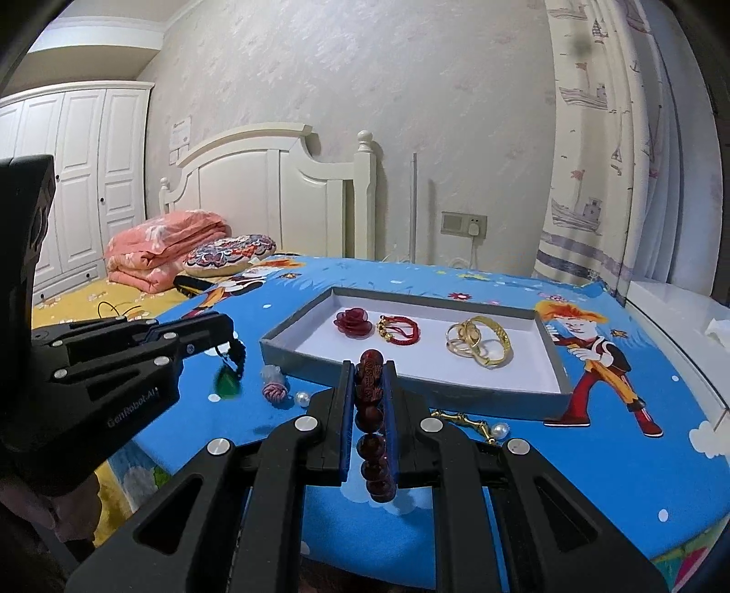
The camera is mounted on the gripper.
How far back from the lens is the spot at pixel (545,296)? Depth: 45.8 cm.
If you measured straight from the spot at pixel (545,296) to the spot at pixel (543,428) with a ruler, what would you get? Roughly 35.2 cm.
Any idea how far the spot at pixel (314,186) is from the spot at pixel (244,149)? Roughly 46.5 cm.
